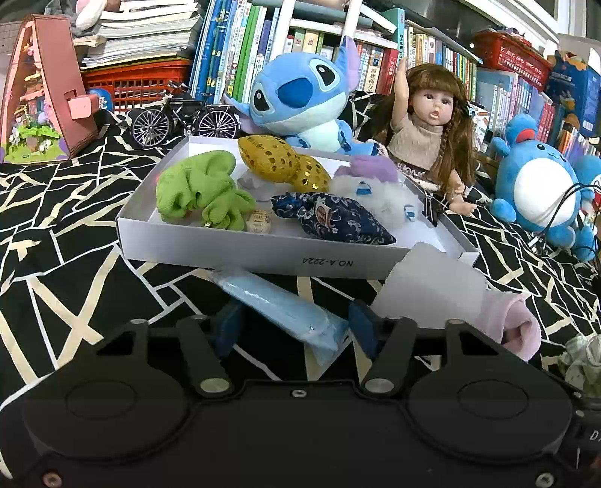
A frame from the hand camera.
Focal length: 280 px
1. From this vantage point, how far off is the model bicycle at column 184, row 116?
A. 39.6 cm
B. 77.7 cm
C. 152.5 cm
A.
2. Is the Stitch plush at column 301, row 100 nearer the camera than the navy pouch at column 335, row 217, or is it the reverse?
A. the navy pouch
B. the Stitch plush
A.
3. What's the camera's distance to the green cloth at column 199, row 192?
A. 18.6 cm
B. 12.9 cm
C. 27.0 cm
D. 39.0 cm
A.
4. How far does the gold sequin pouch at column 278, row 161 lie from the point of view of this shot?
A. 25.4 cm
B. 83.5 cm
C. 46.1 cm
A.
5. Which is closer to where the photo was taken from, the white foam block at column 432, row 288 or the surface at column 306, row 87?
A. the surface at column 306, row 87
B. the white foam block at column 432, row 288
B.
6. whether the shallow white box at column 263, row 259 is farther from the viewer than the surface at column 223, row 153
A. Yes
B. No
B.
